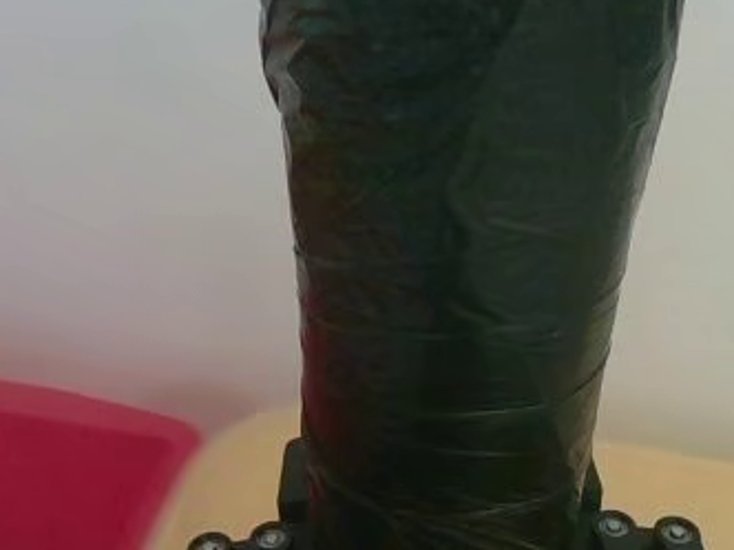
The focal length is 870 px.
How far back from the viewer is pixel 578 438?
0.130 m

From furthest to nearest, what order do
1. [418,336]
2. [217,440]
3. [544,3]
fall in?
1. [217,440]
2. [418,336]
3. [544,3]

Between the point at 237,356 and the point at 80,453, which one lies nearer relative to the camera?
the point at 80,453

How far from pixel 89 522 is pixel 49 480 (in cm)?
2.0

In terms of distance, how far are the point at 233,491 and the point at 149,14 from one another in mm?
151

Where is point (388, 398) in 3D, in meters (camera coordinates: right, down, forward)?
(0.003, 0.017, 0.117)

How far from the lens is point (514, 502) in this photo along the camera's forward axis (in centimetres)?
12.6

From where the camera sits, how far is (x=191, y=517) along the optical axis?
24.9cm

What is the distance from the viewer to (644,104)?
0.100 meters

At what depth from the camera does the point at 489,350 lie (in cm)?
11.1

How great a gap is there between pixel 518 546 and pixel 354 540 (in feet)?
0.083

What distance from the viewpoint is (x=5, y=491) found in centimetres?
29.4

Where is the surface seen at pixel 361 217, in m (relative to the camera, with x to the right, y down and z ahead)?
(-0.001, -0.007, 0.105)

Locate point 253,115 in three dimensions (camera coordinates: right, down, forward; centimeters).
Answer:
(-3.7, -5.2, 28.6)

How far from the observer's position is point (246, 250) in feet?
1.021

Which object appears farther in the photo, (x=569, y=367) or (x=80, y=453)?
(x=80, y=453)

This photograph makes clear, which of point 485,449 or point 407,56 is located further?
point 485,449

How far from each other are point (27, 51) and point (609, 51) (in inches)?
9.40

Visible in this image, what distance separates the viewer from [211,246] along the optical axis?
1.025 feet

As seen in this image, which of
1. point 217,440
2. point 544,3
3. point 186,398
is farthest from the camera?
point 186,398

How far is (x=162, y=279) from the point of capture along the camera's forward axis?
1.055ft

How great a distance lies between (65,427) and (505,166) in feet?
0.728
